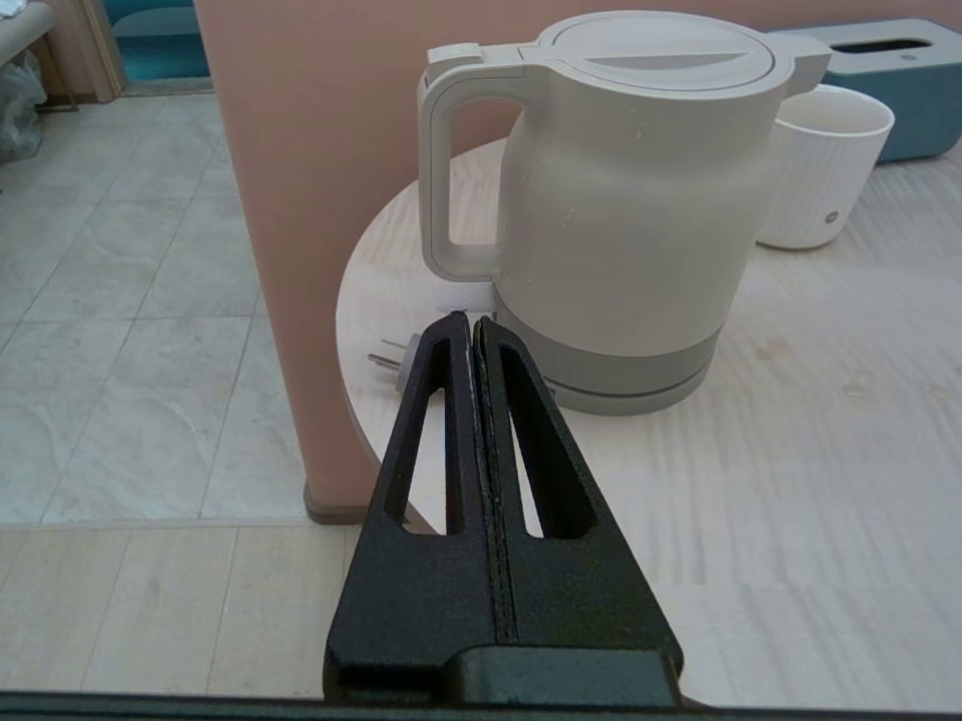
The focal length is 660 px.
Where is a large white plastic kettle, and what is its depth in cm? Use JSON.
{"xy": [649, 91], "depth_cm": 28.3}
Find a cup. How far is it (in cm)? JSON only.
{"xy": [833, 171], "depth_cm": 47.1}
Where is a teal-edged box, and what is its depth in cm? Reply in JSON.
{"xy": [930, 71], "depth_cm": 54.9}
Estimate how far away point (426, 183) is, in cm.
34.9
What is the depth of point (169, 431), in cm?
140.7
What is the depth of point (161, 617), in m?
1.112
